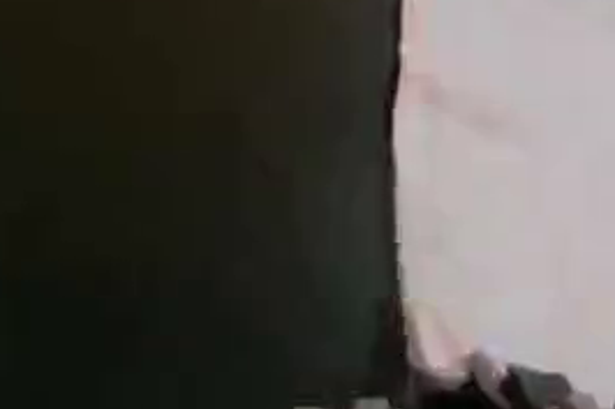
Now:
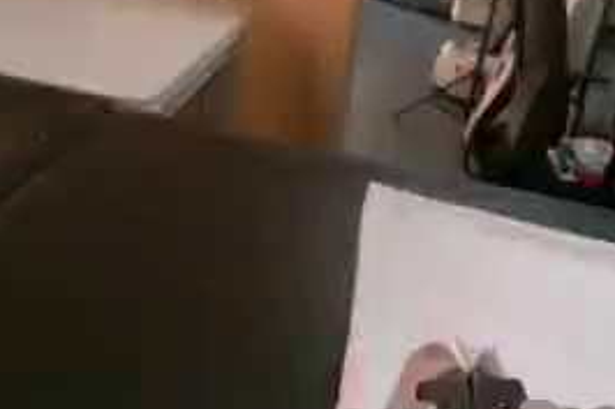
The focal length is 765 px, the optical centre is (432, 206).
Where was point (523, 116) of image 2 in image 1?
out of view
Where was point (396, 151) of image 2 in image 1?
out of view
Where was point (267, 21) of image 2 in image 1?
out of view
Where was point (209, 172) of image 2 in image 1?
out of view
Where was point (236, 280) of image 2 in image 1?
out of view
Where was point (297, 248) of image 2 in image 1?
out of view
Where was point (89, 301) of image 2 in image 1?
out of view
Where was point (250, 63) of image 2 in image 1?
out of view
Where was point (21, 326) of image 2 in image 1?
out of view
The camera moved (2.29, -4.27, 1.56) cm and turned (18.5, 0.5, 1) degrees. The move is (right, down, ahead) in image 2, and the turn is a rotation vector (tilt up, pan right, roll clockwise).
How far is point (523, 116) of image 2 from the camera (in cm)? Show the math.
Same point in image 1: out of view, so can't triangulate
Depth by eye ≈ 181.1 cm
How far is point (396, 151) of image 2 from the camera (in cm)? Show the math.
Same point in image 1: out of view, so can't triangulate
Depth by eye ≈ 326.7 cm
